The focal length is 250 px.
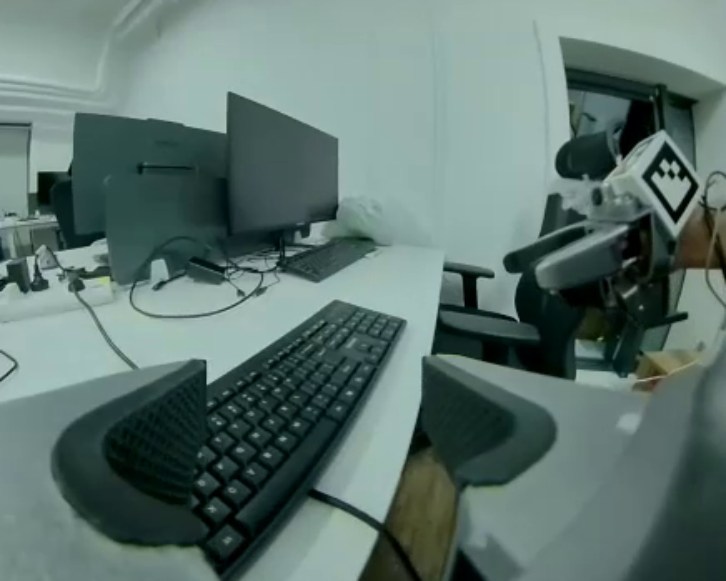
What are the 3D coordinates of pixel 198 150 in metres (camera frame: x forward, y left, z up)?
(0.618, 0.525, 0.441)

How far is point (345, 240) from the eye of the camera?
979mm

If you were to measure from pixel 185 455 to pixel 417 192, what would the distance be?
4.030 ft

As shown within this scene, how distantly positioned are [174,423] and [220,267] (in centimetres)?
55.4

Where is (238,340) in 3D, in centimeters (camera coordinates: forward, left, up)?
(34.7, 18.0, -8.0)

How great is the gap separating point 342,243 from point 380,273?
0.876 ft

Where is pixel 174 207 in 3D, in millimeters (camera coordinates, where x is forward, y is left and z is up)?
(453, 431, 178)

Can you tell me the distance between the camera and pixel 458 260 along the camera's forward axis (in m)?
1.165

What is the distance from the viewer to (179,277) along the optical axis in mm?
514

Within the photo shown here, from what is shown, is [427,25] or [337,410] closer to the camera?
[337,410]

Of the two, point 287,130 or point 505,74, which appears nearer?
point 287,130

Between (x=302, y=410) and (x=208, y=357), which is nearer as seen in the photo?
(x=302, y=410)

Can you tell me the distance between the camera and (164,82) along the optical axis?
1345 millimetres

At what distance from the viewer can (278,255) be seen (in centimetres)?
78.9

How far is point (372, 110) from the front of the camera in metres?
1.066

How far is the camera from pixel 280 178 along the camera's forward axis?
0.662 metres

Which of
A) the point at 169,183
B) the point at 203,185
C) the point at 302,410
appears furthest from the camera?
the point at 203,185

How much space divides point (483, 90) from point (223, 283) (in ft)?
4.276

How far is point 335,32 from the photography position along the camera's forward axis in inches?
37.45

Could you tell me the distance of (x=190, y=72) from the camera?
4.099 ft

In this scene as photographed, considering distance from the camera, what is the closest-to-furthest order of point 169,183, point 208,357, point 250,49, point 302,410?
point 302,410
point 208,357
point 169,183
point 250,49

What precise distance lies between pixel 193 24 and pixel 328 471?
293.5 centimetres

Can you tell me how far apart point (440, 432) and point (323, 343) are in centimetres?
26.5
